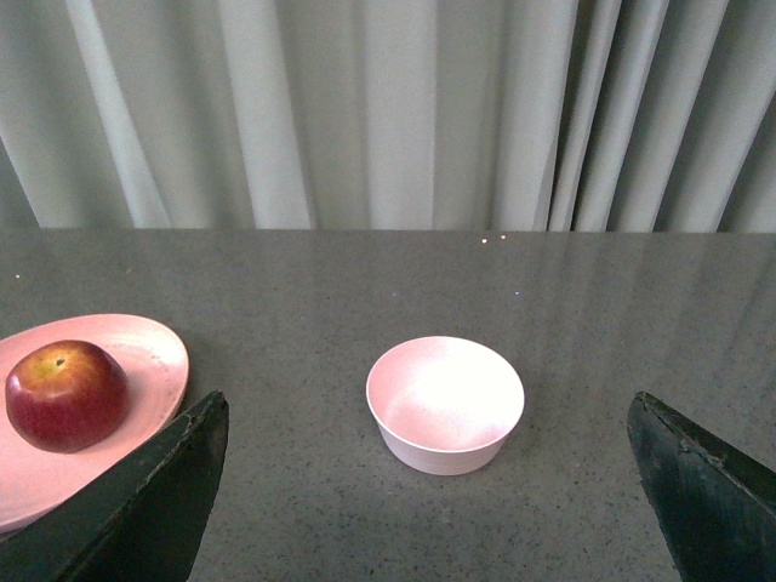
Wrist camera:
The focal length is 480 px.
Input: Assuming grippers parked at each side edge of the image and the closer one picks things up, will the left gripper pick up the plate at pixel (39,479)?
Output: yes
Input: Does a rightward nudge carry the apple toward the centre or away from the centre of the image?
Output: toward the centre
